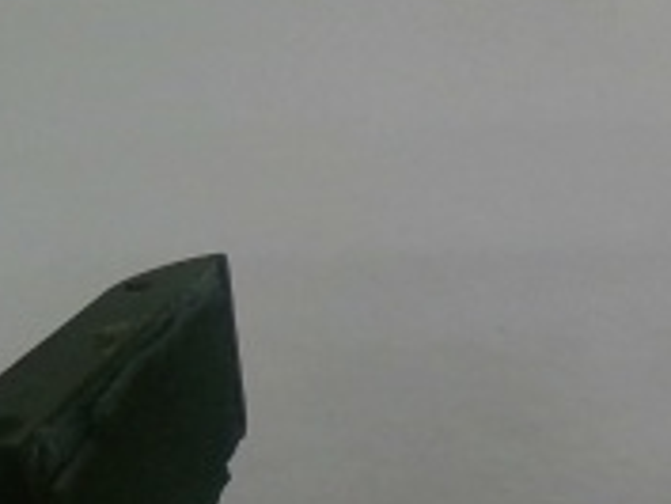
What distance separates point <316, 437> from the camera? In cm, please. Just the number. 16.4
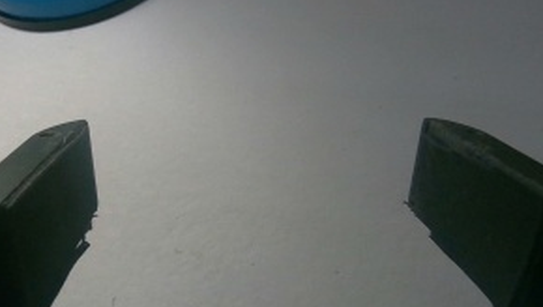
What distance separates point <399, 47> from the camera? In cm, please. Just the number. 19.4
